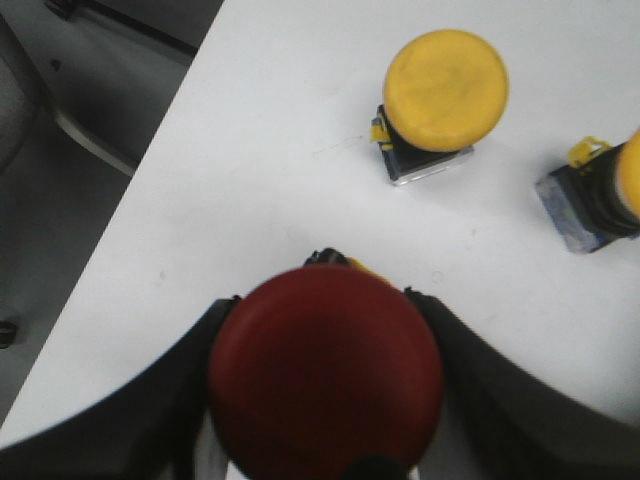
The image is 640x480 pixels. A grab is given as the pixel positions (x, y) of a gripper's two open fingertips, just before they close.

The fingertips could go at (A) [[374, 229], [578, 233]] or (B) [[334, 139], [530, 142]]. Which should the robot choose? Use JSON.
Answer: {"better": "B", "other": "misses"}

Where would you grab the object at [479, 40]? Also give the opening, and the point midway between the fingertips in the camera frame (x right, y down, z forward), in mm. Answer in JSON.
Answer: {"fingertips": [[355, 79], [510, 150]], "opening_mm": 62, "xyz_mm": [40, -38, 179]}

